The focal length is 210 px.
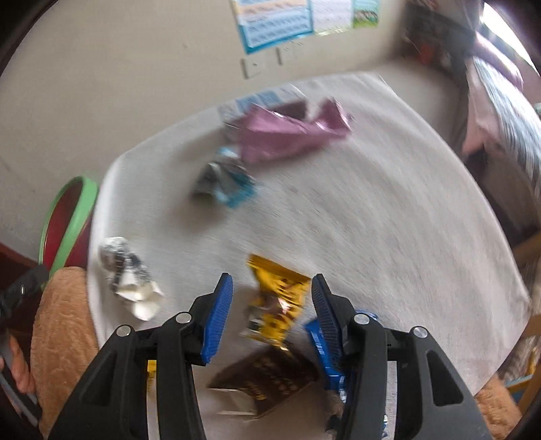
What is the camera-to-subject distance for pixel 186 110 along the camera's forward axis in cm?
55.2

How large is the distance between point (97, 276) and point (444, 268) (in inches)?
15.66

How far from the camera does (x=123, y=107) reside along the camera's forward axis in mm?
387

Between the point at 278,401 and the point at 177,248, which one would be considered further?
the point at 177,248

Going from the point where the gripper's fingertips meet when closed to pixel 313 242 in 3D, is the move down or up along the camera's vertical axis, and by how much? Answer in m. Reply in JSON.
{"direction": "up", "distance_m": 0.024}

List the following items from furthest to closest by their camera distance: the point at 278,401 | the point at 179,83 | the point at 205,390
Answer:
the point at 179,83 > the point at 205,390 > the point at 278,401

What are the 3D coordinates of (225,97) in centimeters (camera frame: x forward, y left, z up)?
(61.9, 16.2, 46.4)

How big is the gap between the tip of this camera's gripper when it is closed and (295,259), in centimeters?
5.8

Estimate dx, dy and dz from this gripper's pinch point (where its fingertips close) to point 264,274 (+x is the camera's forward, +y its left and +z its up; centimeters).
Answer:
(2.4, 0.6, 0.2)

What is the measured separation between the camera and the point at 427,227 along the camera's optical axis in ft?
0.568

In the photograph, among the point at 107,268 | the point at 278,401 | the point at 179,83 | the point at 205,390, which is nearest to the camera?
the point at 278,401

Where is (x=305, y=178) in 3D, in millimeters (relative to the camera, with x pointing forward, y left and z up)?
(217, -37, 53)

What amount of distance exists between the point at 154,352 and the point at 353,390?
7.3 centimetres

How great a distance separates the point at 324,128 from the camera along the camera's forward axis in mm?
205

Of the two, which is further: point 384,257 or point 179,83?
point 179,83

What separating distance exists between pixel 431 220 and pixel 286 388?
0.703ft

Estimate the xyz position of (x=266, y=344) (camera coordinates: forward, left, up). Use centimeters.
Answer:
(15.6, 0.3, -9.8)

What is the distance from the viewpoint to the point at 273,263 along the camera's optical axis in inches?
6.27

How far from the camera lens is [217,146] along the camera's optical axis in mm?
259

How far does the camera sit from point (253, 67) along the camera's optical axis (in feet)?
1.955

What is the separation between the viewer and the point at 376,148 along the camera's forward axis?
22.2cm

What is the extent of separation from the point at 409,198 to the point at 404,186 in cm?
1.6

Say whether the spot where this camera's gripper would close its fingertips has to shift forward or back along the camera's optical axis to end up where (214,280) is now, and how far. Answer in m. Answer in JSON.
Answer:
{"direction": "forward", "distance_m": 0.057}

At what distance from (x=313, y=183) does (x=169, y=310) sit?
19.8 cm

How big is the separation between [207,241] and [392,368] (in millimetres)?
216

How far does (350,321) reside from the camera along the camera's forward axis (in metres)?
0.075
